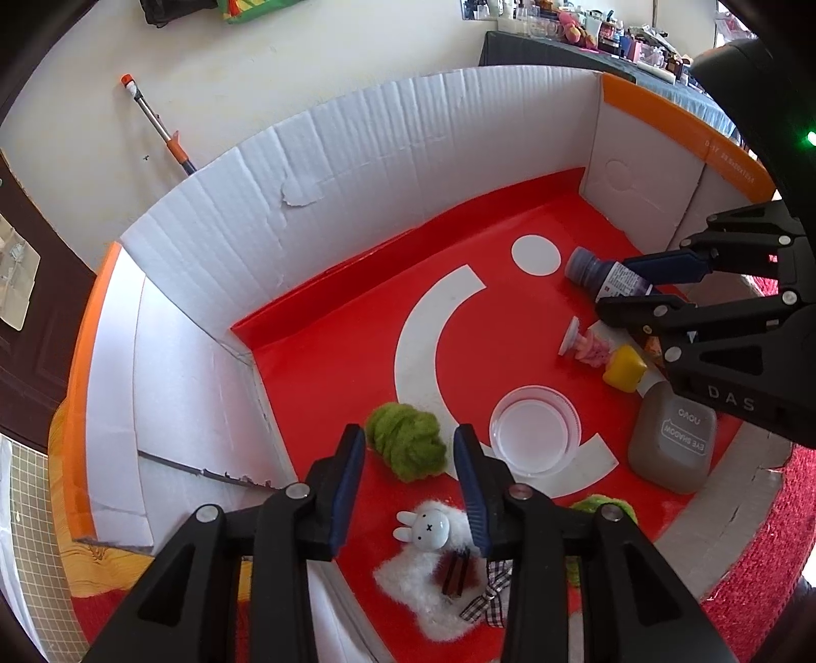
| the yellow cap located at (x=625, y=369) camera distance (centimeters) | 12.4 |
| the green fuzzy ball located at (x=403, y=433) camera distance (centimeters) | 11.7 |
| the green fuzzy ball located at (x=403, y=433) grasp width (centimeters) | 2.7 |
